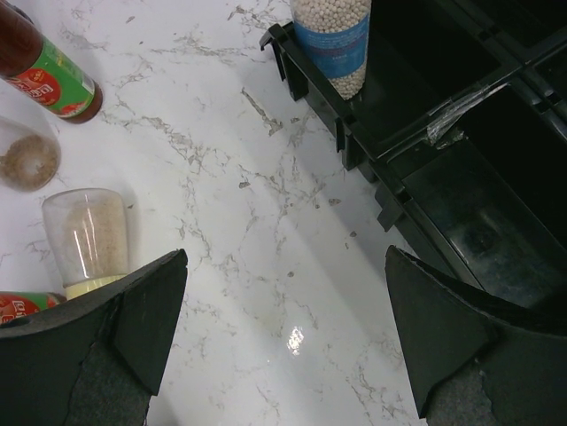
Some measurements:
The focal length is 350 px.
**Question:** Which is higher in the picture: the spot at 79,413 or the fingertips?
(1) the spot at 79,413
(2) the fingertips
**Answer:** (2)

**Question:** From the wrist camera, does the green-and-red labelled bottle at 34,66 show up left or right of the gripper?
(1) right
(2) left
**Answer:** (2)

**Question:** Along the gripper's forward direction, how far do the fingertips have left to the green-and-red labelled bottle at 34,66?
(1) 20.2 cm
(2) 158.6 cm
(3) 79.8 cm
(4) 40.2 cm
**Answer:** (1)

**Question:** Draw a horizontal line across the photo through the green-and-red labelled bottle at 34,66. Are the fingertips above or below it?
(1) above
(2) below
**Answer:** (2)

